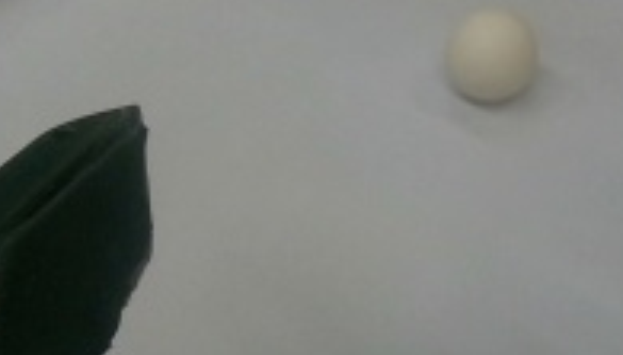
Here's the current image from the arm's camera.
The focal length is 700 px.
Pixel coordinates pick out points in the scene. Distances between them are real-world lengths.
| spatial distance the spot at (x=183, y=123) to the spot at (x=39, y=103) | 7.5 centimetres |
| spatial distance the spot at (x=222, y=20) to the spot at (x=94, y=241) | 30.4 centimetres |
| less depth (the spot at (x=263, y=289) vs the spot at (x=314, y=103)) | the spot at (x=263, y=289) |
